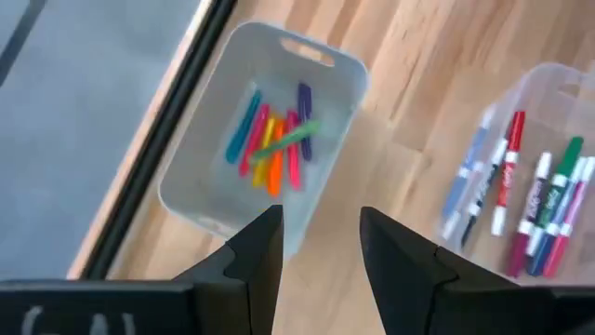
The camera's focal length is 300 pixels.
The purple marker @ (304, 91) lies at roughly 33.5 cm from the camera.
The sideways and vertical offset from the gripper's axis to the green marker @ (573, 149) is 27.4 cm right and 3.0 cm down.
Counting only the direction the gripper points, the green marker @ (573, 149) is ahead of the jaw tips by 20.4 cm.
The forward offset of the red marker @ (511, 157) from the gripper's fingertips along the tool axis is 19.7 cm.
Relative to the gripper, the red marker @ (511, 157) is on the right.
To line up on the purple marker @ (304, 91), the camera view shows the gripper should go up.
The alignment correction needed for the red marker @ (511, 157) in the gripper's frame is 20.7 cm right and 3.7 cm down.
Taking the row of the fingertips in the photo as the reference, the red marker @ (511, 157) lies above it.
